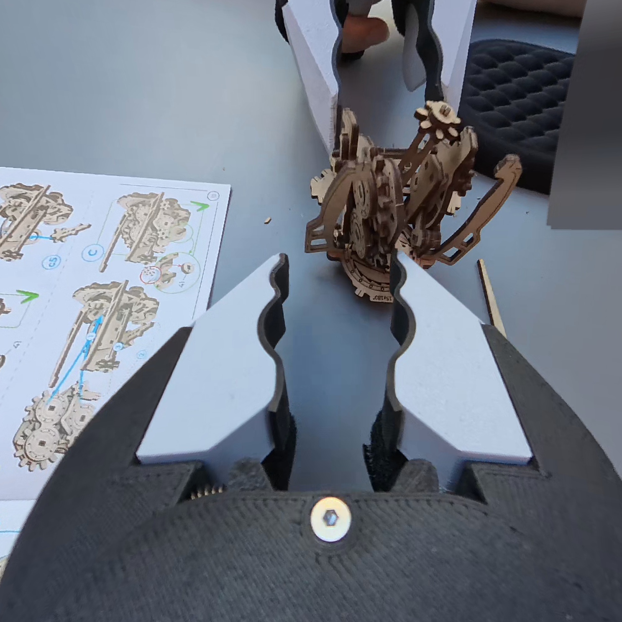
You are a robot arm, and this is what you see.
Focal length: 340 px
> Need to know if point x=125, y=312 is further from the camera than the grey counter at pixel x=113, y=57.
No
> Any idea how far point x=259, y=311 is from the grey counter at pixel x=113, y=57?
24.1 cm
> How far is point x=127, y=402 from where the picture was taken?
7.9 cm
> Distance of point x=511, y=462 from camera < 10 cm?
Yes
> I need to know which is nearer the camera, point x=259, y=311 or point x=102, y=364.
Point x=259, y=311
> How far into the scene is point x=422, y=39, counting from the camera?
14.0 cm
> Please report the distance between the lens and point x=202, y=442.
6.9 cm
